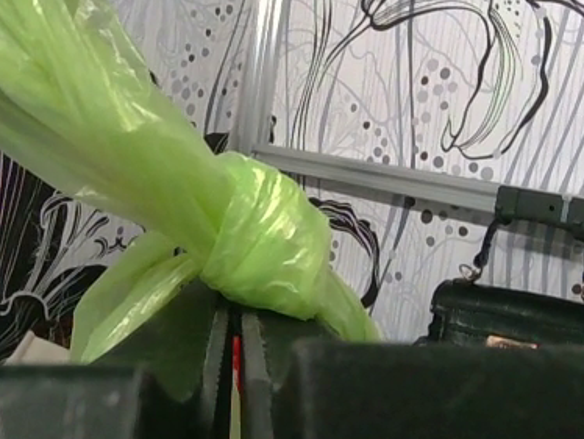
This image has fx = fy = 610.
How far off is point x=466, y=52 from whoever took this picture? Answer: The depth is 67.8 centimeters.
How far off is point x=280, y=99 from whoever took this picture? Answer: The depth is 84.9 centimeters.
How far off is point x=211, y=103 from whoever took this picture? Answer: The depth is 82.5 centimeters.
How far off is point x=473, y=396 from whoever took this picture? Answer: The depth is 3.4 centimeters.
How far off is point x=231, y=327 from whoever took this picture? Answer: The depth is 9.6 centimeters.
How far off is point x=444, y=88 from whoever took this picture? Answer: The depth is 69.5 centimeters.
